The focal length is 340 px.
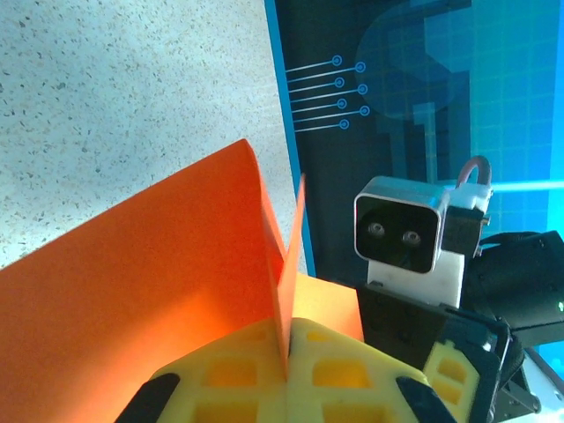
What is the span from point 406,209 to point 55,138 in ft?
0.739

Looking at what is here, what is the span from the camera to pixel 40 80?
0.721ft

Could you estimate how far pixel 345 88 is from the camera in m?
0.617

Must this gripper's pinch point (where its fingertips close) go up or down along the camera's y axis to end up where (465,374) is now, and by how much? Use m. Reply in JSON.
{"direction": "down", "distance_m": 0.033}

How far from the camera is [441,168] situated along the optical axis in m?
0.601

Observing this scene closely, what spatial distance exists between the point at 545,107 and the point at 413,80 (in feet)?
0.655

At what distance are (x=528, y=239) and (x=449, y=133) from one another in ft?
1.327

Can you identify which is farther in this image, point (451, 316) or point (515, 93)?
point (515, 93)

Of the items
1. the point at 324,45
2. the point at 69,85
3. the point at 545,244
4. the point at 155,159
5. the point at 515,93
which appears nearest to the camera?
the point at 545,244

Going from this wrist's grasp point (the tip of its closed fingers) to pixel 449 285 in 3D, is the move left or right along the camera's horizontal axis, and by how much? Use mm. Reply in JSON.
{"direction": "right", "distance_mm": 87}

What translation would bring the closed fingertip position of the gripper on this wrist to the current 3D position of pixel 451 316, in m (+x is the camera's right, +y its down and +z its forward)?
(0.082, 0.018, 0.074)

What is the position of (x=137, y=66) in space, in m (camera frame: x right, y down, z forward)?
(-0.125, -0.126, 0.296)

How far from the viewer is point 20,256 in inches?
8.05

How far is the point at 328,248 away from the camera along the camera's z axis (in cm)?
72.9

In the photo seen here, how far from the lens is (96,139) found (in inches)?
10.07

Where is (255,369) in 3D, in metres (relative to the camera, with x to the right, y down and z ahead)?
(-0.005, 0.031, 0.068)

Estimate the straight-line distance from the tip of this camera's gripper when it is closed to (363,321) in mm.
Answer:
112

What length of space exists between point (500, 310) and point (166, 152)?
297 millimetres

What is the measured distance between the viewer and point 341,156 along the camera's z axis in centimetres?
65.8

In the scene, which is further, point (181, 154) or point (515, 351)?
point (181, 154)

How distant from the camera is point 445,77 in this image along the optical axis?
0.557 m

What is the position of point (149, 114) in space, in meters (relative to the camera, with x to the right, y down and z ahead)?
(-0.119, -0.087, 0.307)

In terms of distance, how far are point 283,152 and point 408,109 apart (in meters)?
0.230

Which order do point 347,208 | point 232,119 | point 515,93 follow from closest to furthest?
1. point 232,119
2. point 515,93
3. point 347,208

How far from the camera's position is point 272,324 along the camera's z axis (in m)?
0.084

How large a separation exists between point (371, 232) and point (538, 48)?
1.731 feet

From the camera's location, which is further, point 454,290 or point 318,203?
point 318,203
